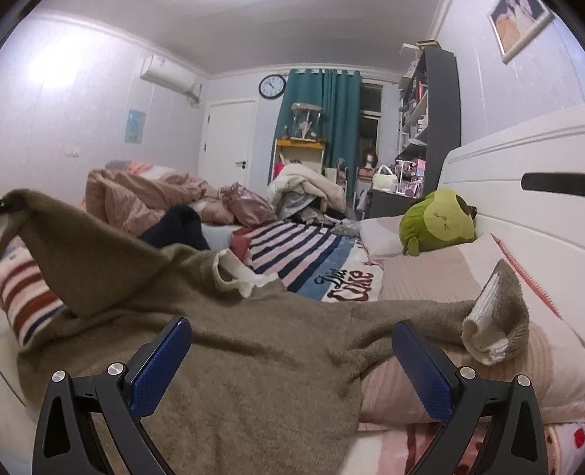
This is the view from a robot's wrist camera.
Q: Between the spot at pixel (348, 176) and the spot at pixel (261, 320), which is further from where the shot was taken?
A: The spot at pixel (348, 176).
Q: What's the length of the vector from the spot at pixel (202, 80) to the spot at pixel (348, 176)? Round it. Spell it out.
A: Nine feet.
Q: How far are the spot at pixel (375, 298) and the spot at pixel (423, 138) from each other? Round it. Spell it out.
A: Five feet.
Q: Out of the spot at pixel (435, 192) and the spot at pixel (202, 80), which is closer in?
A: The spot at pixel (435, 192).
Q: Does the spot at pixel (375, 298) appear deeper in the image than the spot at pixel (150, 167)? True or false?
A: False.
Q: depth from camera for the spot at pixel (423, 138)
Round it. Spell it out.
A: Five feet.
